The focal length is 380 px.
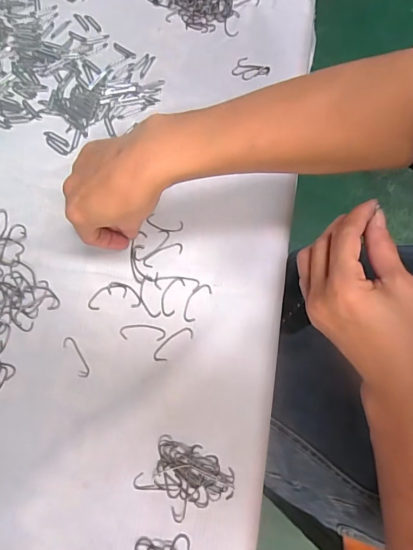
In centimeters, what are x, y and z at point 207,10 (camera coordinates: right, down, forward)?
(0.0, -31.9, 45.9)

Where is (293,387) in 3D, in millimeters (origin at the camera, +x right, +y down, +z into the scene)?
(91, 119, 407)

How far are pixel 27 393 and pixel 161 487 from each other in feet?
0.450

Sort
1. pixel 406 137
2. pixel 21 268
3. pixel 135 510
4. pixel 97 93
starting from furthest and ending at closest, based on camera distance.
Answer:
1. pixel 97 93
2. pixel 21 268
3. pixel 135 510
4. pixel 406 137

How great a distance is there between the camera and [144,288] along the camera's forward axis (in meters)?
0.358

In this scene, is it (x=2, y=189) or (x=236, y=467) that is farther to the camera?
(x=2, y=189)

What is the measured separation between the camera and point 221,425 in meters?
0.324

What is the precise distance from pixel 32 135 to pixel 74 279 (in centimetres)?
17.3

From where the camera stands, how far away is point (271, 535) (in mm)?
1010

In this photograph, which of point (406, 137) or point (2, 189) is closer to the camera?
point (406, 137)

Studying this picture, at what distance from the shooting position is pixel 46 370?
335mm

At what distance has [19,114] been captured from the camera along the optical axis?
41.5cm

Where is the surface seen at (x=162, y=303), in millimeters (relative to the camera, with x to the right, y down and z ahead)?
(-41, 27, 354)

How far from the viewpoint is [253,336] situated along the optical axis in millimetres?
346

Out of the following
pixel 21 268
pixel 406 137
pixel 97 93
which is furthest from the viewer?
pixel 97 93

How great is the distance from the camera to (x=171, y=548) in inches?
11.58

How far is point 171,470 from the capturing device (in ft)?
1.017

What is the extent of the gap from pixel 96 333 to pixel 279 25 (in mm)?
412

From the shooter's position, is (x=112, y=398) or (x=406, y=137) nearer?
(x=406, y=137)

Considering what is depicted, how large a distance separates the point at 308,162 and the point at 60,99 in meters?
0.300

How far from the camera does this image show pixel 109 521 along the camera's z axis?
0.300m

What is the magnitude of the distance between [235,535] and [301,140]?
0.960 ft

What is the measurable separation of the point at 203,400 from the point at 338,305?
154 millimetres
